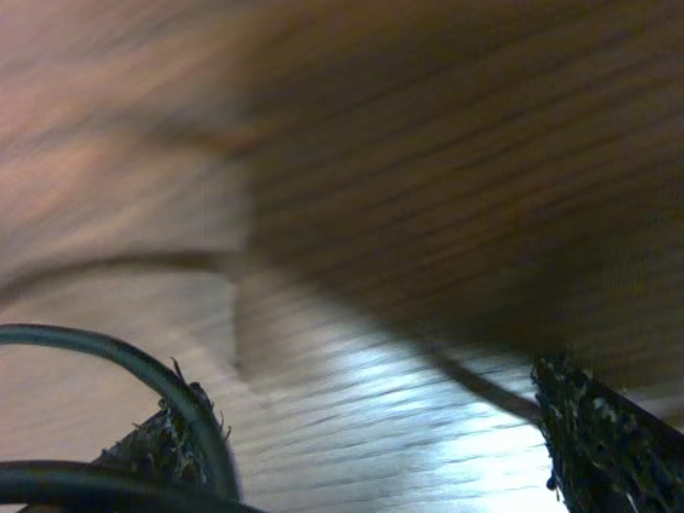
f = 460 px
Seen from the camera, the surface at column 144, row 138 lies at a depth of 102 millimeters.
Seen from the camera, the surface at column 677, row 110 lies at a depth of 77 millimeters.
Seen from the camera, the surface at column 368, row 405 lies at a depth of 107 millimeters.
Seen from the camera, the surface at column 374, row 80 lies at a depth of 88 millimeters.
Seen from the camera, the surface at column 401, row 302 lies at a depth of 99 millimeters.
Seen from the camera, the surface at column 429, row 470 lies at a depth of 108 millimeters.
